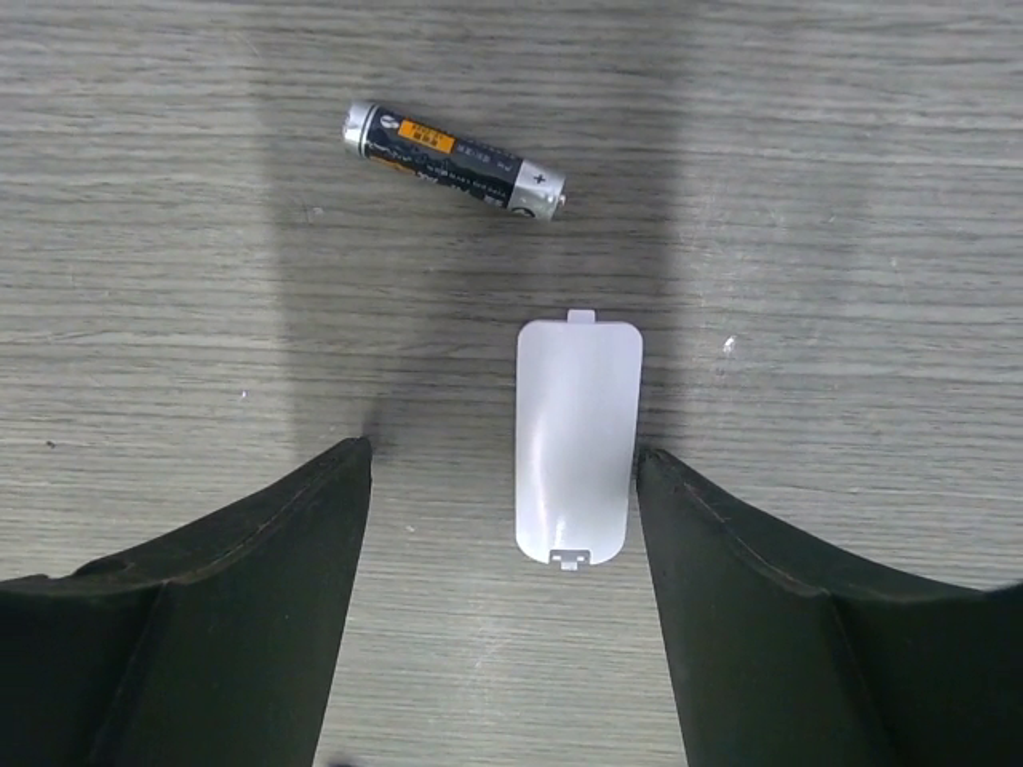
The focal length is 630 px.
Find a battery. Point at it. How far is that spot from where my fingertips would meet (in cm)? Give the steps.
Where the fingertips would meet: pixel (502, 458), depth ≈ 14.9 cm
Battery: pixel (491, 174), depth ≈ 11.6 cm
Forward = object depth - fingertip depth = 11.6 - 14.9 = -3.3 cm
Right of the fingertips ≈ -0.1 cm
Down from the fingertips ≈ -5.7 cm
Straight-line distance = √(forward² + right² + down²) = √((-3.3)² + (-0.1)² + (-5.7)²) = 6.6 cm
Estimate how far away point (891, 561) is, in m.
0.161
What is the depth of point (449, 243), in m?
0.131
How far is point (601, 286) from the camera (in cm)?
13.4
